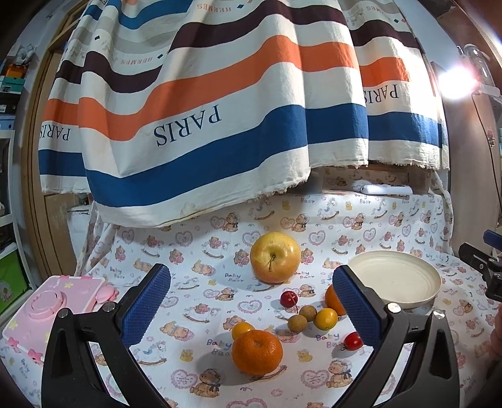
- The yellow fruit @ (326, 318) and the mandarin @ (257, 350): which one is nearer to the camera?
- the mandarin
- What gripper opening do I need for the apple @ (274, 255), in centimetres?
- approx. 8.5 cm
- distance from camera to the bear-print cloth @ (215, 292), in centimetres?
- approx. 30.0 cm
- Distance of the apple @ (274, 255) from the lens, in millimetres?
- approx. 312 mm
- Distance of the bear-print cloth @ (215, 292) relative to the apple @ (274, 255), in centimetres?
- approx. 11.8 cm
